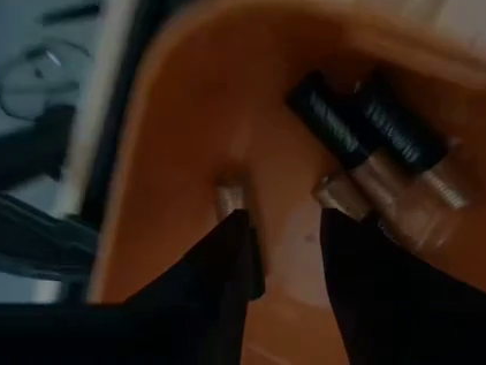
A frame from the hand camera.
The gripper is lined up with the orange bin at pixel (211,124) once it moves 1 inch left and 1 inch up.
